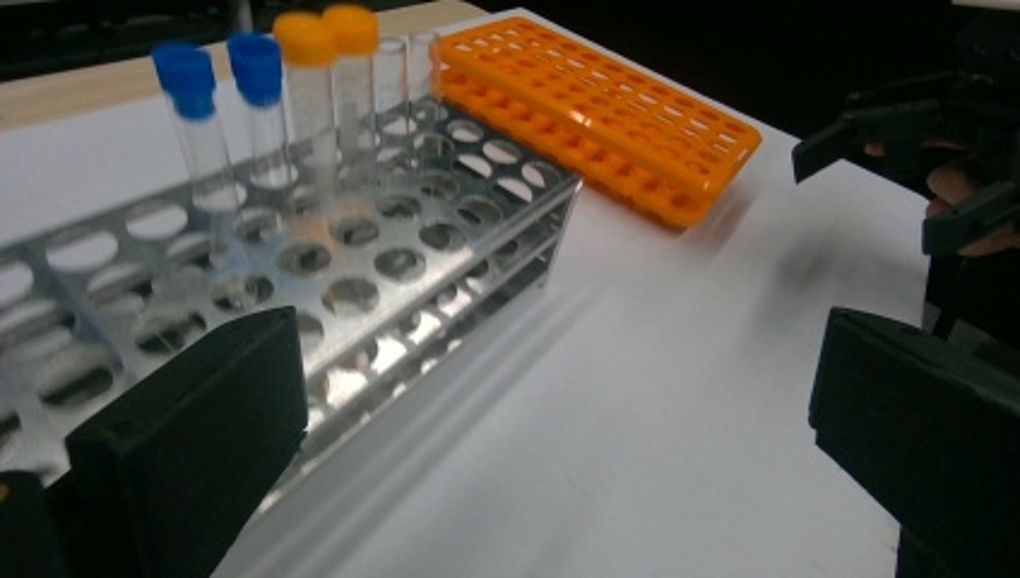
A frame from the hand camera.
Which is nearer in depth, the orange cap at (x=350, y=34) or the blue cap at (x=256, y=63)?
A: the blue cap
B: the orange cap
A
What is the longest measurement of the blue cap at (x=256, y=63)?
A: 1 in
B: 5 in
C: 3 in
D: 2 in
A
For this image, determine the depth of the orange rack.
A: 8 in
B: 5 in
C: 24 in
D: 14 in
D
